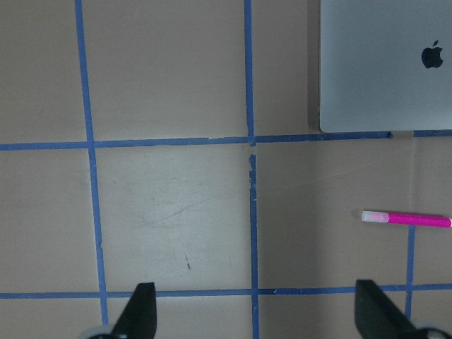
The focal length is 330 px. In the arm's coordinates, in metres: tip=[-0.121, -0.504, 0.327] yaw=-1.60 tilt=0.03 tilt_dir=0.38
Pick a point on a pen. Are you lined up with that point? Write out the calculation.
Pen: at (374, 217)
Spot straight below the gripper: (240, 188)
Gap right in the picture ~ 0.199 m
Gap up in the picture ~ -0.046 m
Picture right, in the arm's axes = (cos(yaw), sin(yaw)) = (cos(-1.60), sin(-1.60)) = (-0.029, -1.000)
Picture up, in the arm's axes = (-sin(yaw), cos(yaw)) = (1.000, -0.029)
Move = gap right * picture right + gap up * picture up = 0.199 * (-0.029, -1.000) + (-0.046) * (1.000, -0.029) = (-0.052, -0.198) m
Goal = tip + move = (-0.121, -0.504) + (-0.052, -0.198) = (-0.173, -0.702) m
Length of the move = sqrt((-0.052)**2 + (-0.198)**2) = 0.205 m
Lined up (within 0.02 m)? 0.205 >= 0.02, so no
